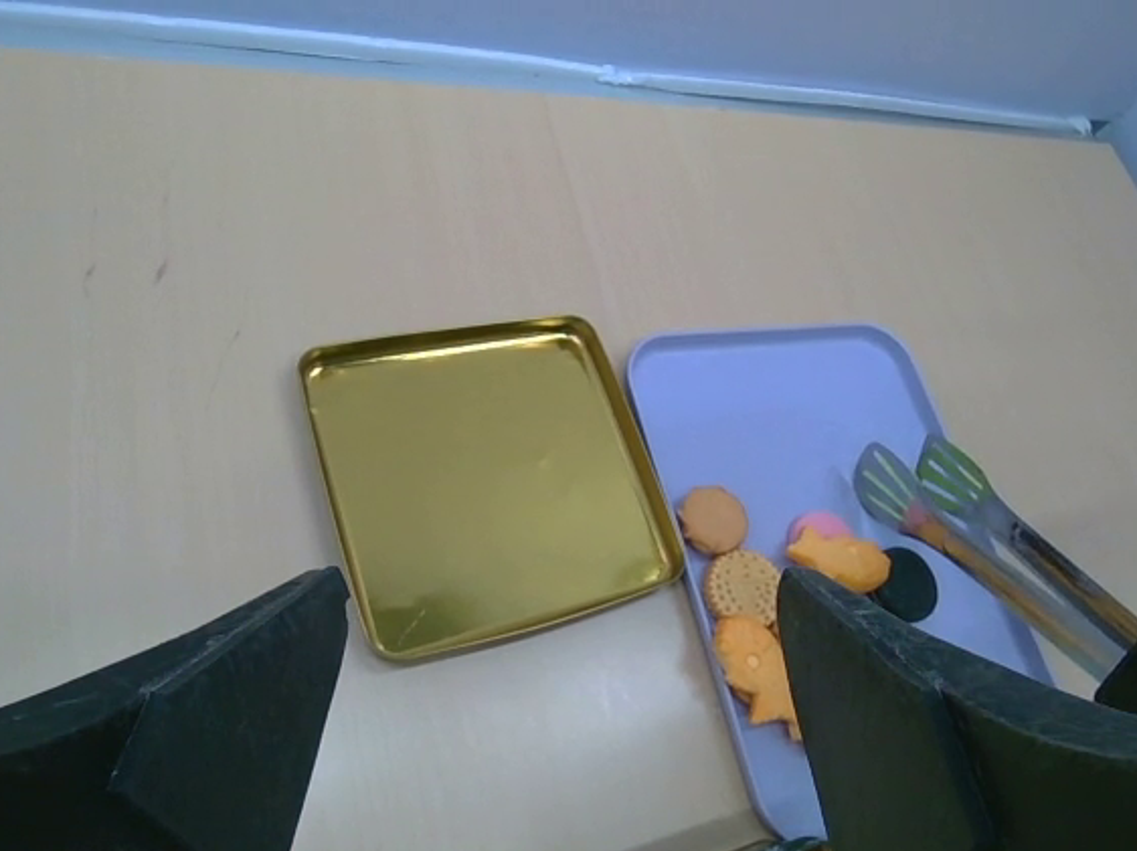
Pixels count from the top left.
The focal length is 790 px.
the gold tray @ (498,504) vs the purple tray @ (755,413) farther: The purple tray
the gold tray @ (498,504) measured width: 176 mm
